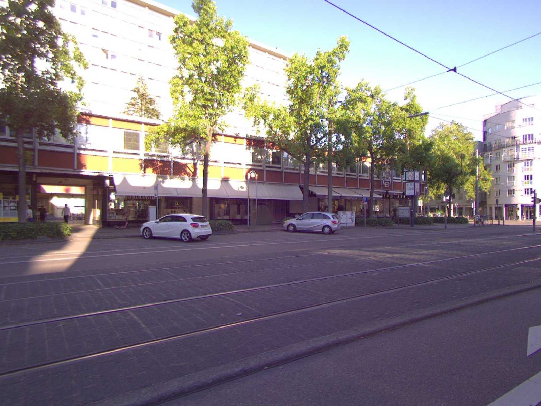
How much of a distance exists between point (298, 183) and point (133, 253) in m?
24.4

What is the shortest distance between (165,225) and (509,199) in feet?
263

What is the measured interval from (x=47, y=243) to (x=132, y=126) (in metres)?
12.3

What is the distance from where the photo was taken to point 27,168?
68.4ft

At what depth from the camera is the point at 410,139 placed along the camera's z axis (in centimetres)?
3820

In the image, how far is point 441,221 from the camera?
137 feet

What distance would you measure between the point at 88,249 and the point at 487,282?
44.4 feet

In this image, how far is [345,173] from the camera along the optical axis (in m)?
43.4

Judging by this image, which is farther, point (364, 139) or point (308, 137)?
point (364, 139)

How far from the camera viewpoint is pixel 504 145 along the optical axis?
74.0 metres

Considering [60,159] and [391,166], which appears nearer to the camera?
[60,159]

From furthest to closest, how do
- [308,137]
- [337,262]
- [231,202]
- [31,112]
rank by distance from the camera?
1. [231,202]
2. [308,137]
3. [31,112]
4. [337,262]

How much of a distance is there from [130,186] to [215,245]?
12449 mm

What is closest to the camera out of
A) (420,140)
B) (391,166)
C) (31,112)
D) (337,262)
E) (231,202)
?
(337,262)

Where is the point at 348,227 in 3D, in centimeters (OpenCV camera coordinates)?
(662, 203, 2843)

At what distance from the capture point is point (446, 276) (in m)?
7.14

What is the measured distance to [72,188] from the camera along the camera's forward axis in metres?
50.0

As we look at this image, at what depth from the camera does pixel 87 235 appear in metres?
17.9

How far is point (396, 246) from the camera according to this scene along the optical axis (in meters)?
12.7

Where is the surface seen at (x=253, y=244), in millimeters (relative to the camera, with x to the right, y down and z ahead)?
(-768, 1770, 14645)

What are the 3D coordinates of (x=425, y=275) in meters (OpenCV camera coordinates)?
(3.36, 1.51, 7.24)

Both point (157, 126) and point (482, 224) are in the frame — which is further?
point (482, 224)

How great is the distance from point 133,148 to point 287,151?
12676 millimetres
